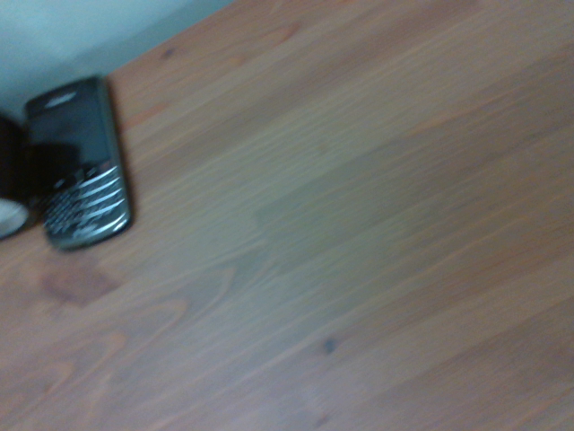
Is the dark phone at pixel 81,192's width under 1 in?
no
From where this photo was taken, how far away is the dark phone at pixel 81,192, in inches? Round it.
16 in
